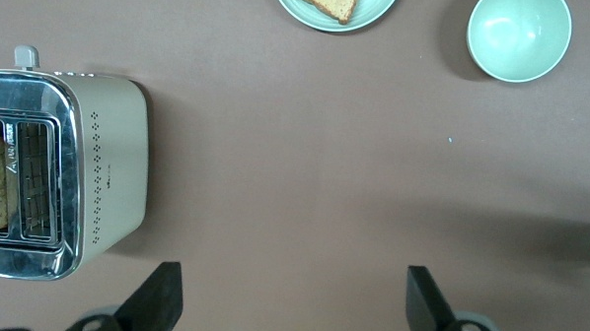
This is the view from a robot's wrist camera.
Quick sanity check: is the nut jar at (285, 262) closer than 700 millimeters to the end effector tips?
Not visible

Guess how far the toaster at (70, 172) is from the lens. Give it in millimetres.
435 millimeters

